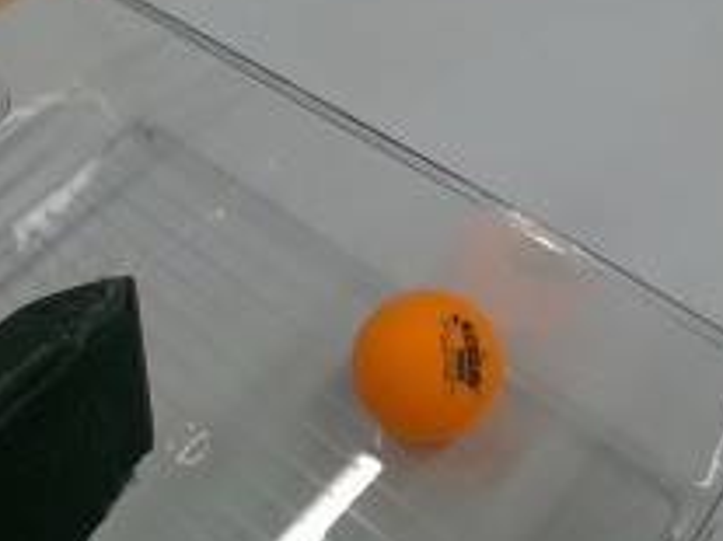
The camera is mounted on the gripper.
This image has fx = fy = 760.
**The surface at (316, 455) or the ribbed tray floor at (148, 239), which one's closer?**
The surface at (316, 455) is the nearer one.

**the depth at the surface at (480, 148)? (in m) Round it.**
Around 0.28 meters.

**Would you say the surface at (207, 207) or the ball at (427, 368) is farther from the camera?**
The surface at (207, 207) is deeper.

**What distance separates the ball at (427, 368) from the ribbed tray floor at (148, 239)? (in m) Round it.**
They're about 0.14 meters apart.

